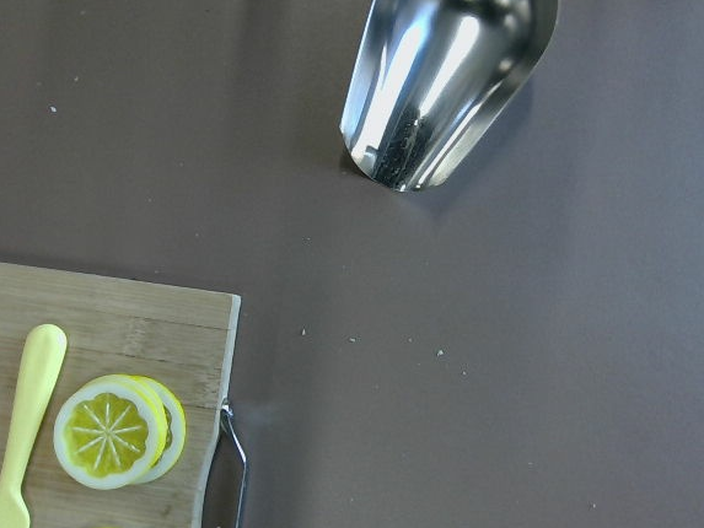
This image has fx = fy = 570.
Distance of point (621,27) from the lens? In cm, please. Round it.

Approximately 34 cm.

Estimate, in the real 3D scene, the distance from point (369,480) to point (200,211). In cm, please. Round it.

About 19 cm apart.

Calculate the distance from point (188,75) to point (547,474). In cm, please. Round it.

~32 cm

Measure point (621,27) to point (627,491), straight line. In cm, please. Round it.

It's about 27 cm.

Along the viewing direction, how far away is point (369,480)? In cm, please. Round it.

33 cm or so.

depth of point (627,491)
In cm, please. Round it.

The camera is 32 cm from point (627,491).

